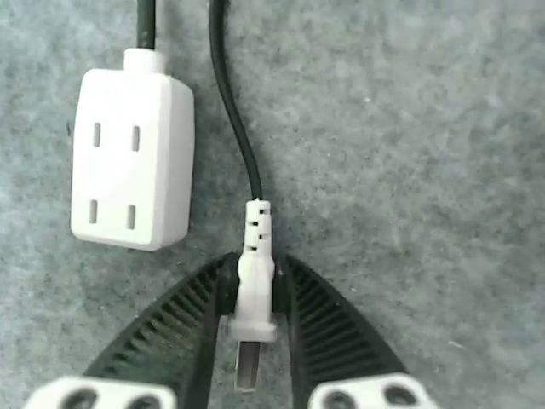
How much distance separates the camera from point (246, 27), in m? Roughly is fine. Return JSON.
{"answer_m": 0.11}
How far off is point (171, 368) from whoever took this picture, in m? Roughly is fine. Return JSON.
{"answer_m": 0.08}
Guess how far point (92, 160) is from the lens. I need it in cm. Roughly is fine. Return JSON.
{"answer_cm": 11}
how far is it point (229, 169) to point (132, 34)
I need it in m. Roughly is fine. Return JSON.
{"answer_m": 0.05}
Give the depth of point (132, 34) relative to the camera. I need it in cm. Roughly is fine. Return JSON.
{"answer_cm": 12}
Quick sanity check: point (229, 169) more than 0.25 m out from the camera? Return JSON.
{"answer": false}
